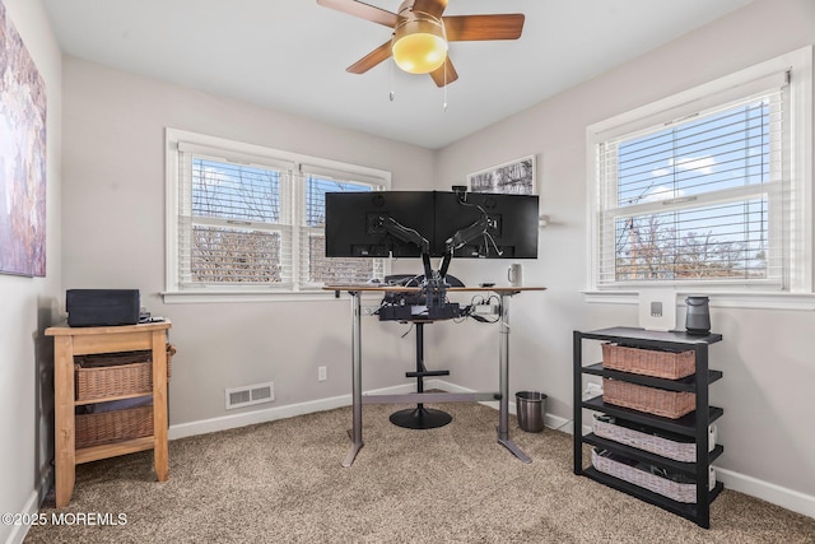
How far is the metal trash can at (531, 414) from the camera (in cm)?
298.2
